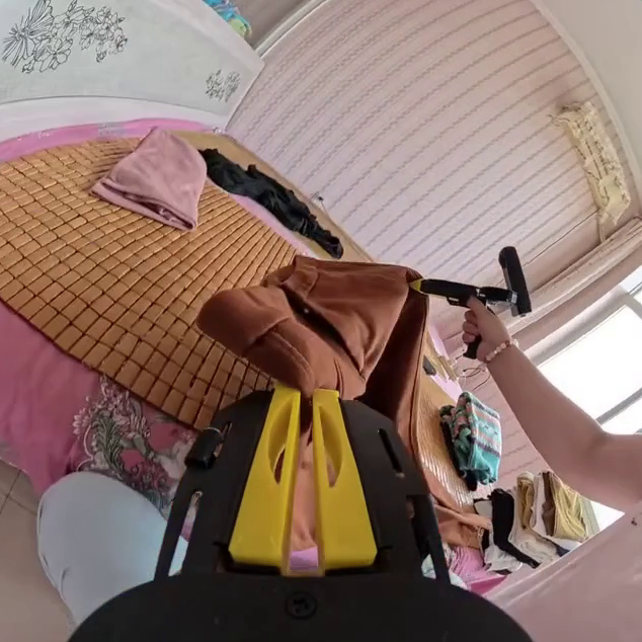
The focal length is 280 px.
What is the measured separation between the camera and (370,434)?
0.295 ft

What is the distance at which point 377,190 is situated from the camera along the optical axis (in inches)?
74.13

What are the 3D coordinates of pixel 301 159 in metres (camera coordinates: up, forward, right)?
(1.092, 1.788, -0.121)

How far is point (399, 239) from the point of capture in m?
2.060

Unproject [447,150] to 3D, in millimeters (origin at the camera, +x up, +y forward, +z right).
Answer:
(1186, 1682, 838)

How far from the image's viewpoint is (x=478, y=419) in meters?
0.937

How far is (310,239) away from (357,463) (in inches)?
49.30

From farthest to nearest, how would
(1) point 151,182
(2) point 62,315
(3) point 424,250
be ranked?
(3) point 424,250 → (1) point 151,182 → (2) point 62,315

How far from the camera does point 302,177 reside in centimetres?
185.3

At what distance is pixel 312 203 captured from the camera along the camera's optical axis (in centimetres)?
188.1

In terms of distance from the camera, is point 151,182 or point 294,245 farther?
point 294,245

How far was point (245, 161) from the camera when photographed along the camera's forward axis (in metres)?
1.421

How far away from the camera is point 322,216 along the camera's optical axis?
6.027 feet

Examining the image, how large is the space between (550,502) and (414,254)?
184.2cm

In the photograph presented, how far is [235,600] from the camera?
35mm

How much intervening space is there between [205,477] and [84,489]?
0.936 feet

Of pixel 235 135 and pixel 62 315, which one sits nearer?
pixel 62 315

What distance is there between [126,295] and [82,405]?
0.626 ft

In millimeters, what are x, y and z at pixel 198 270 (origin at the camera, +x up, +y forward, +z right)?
(108, 546, -243)

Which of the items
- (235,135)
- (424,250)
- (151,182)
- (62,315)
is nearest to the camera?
(62,315)

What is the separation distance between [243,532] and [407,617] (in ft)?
0.141

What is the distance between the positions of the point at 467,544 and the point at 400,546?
91.5 cm

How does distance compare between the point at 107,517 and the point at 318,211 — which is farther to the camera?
the point at 318,211
